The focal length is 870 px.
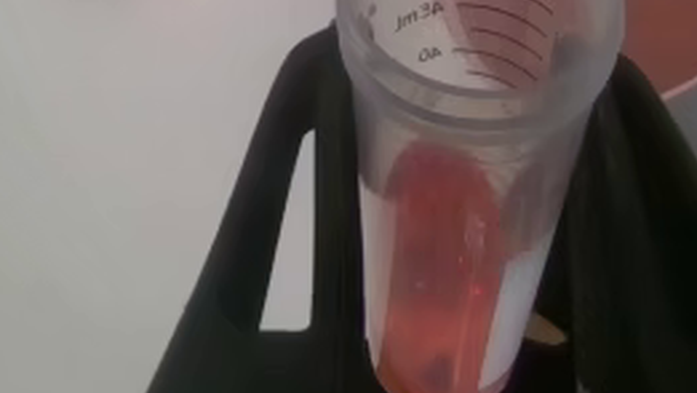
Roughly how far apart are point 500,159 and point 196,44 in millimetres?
178

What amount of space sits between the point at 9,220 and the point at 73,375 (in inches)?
3.00

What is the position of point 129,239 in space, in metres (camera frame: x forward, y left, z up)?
(0.299, 0.073, -0.014)

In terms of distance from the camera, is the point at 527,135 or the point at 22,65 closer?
the point at 527,135

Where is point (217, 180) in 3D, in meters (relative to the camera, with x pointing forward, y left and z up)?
(0.299, 0.044, 0.006)

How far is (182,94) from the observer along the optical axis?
0.896ft

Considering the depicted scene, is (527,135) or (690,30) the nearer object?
(527,135)

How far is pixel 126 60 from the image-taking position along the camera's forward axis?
257mm

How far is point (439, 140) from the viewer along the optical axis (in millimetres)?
102

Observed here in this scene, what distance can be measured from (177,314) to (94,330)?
30 mm

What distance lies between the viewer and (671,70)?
0.259 m

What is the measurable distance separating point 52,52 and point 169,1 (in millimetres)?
36

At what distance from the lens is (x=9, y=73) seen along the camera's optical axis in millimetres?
245

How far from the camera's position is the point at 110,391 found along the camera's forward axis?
0.339 meters

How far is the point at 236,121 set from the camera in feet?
0.944

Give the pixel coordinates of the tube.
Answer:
[460, 276]

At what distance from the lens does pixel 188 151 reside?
0.287m

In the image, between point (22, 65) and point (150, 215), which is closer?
point (22, 65)
